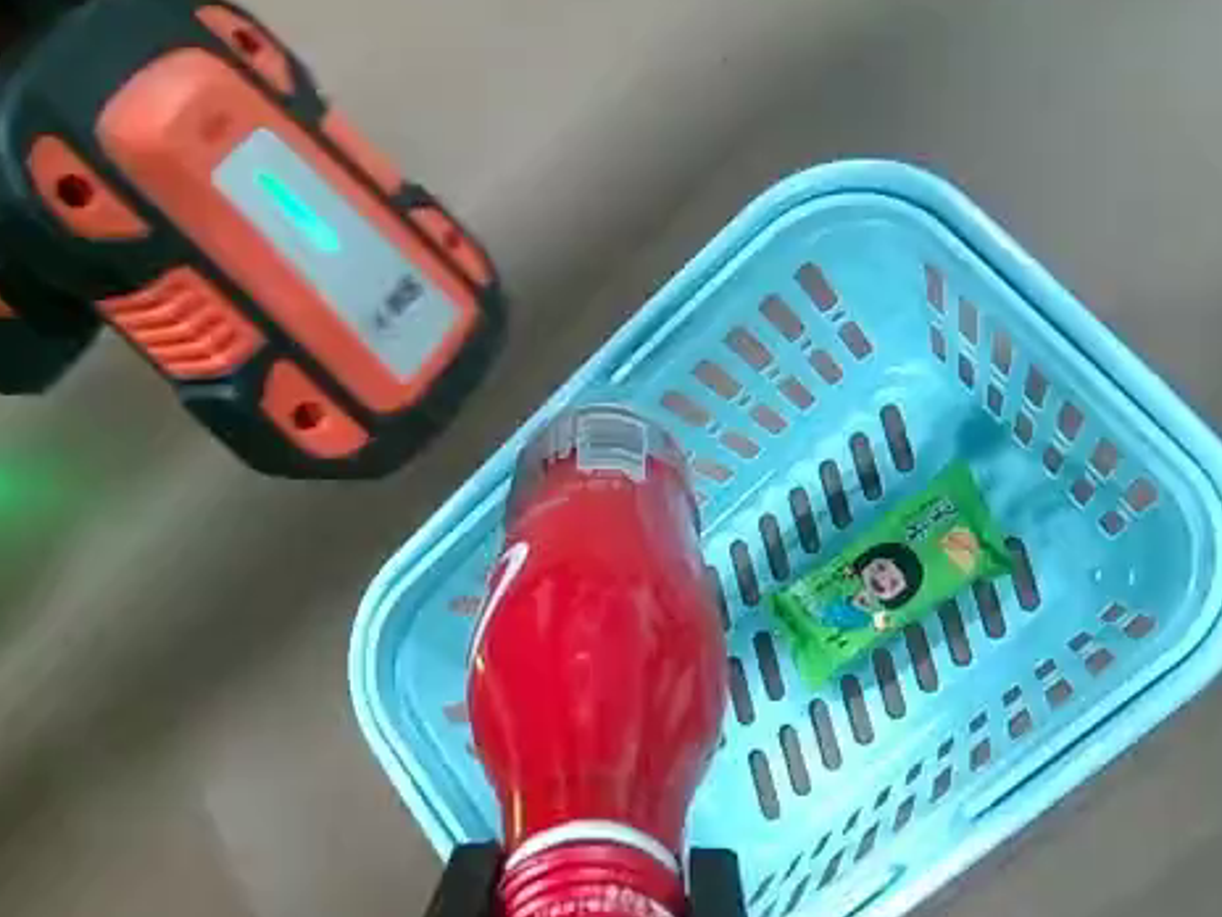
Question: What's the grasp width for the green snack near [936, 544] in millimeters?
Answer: To fit around the green snack near [936, 544], the fingers should spread 50 millimeters.

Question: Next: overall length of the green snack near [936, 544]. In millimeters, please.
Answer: Measured end to end, the green snack near [936, 544] is approximately 116 millimeters.

